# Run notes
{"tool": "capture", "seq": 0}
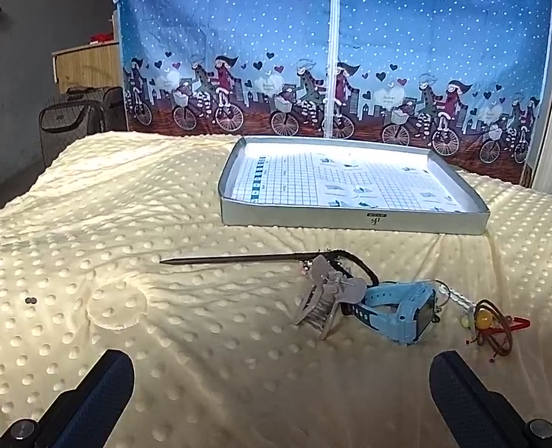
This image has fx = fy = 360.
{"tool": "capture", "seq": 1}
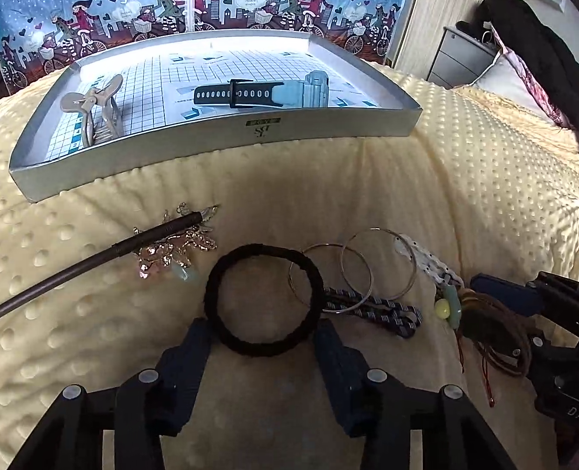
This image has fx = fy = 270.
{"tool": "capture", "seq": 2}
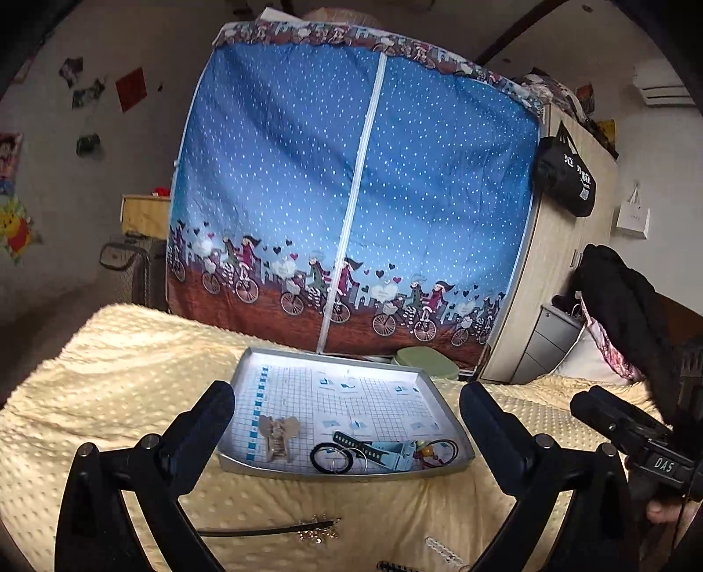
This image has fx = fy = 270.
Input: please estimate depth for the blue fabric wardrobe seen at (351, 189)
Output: about 89.9 cm
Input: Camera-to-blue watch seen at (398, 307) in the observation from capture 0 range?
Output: about 26.1 cm
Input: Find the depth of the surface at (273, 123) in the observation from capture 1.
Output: about 17.1 cm
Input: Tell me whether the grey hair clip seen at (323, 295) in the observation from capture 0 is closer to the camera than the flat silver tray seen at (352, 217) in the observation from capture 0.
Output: yes
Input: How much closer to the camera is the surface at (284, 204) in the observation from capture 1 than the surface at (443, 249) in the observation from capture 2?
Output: 80.3 cm
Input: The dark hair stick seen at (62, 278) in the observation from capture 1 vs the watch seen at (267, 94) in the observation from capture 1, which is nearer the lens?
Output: the dark hair stick
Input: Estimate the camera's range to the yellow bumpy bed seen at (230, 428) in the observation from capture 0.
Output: about 16.4 cm
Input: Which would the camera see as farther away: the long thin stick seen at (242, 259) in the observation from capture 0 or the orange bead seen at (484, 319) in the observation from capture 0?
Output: the long thin stick
